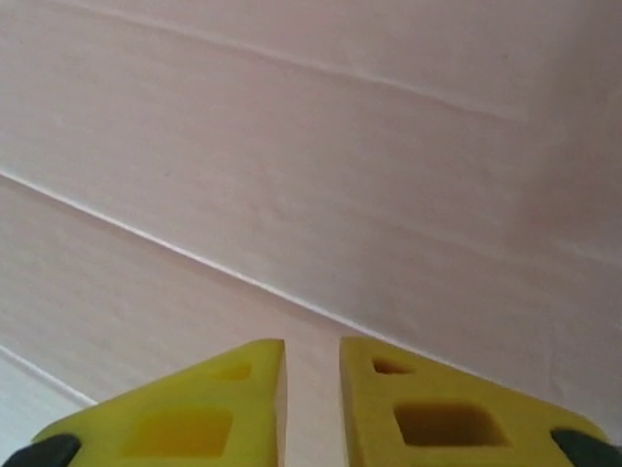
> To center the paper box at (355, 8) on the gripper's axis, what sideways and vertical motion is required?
right 0.7 cm; up 5.0 cm
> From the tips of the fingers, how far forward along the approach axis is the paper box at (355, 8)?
roughly 2.9 cm
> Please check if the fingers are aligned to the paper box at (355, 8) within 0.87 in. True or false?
false
